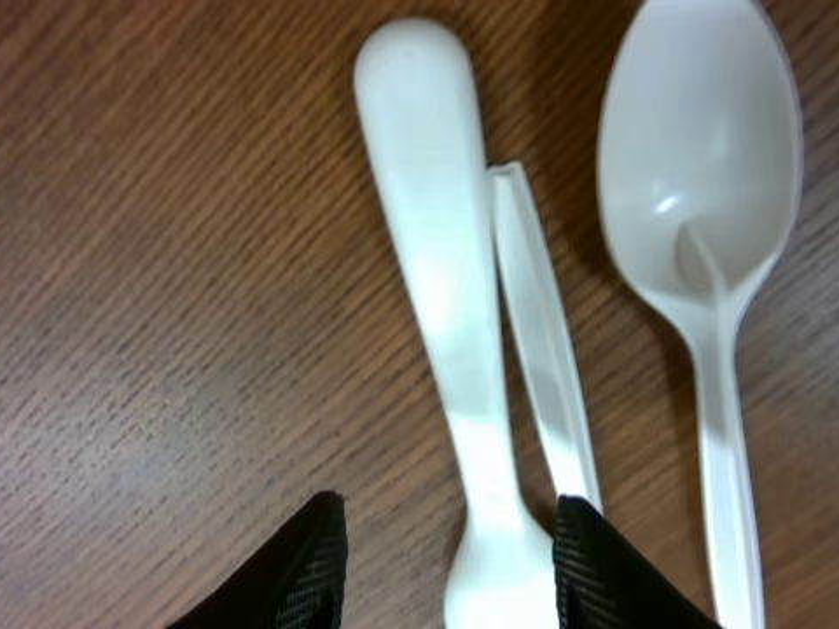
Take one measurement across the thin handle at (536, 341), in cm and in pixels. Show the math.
Actual size ≈ 1.1 cm
Opposite edges: (516, 347), (568, 334)
Apparent size = √((568 − 516)² + (347 − 334)²) = 54 px
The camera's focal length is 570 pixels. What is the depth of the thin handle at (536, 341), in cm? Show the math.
Distance from the camera = focal length × actual size / apparent size = 570 × 1.1 / 54 = 11.6 cm
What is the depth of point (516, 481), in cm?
13.0
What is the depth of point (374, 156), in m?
0.108
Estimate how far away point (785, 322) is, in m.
0.124
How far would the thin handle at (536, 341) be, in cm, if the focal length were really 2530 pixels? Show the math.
Distance from the camera = focal length × actual size / apparent size = 2530 × 1.1 / 54 = 51.5 cm
